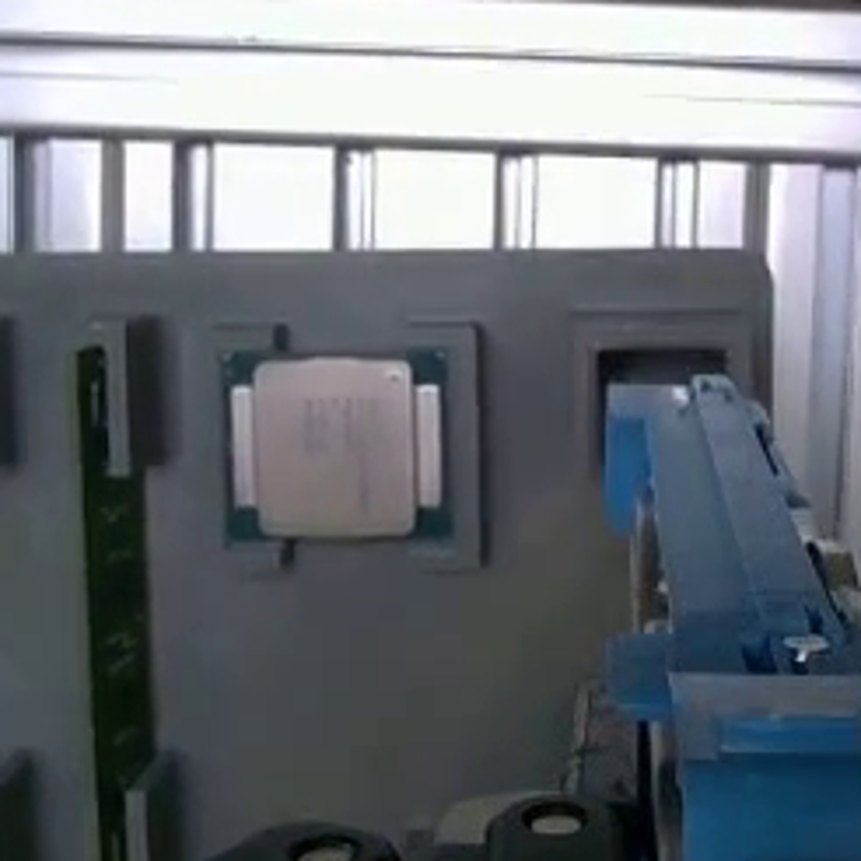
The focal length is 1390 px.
the small white-silver chip width estimate: 4.1 centimeters
